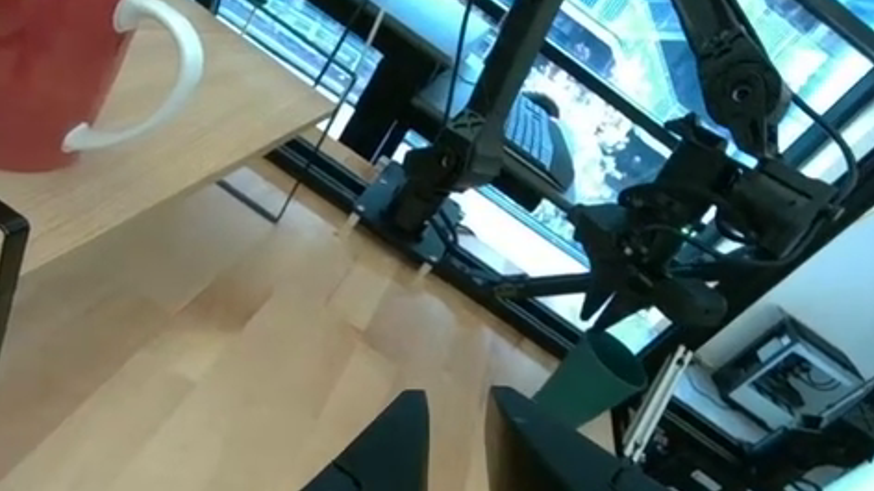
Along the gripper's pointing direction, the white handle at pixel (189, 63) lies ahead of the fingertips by 0.175 metres.
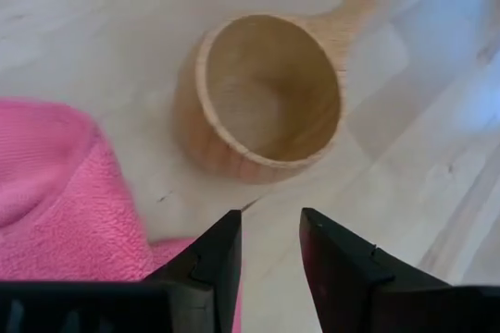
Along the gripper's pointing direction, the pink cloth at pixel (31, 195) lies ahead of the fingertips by 0.032 metres.
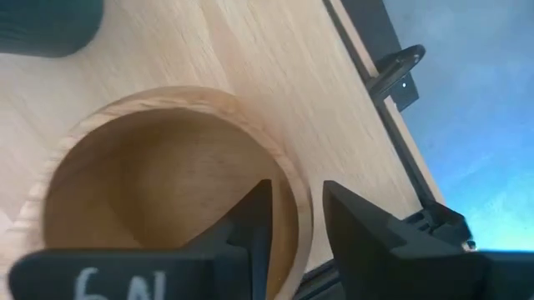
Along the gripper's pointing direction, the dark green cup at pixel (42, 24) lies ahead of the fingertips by 0.020 metres.
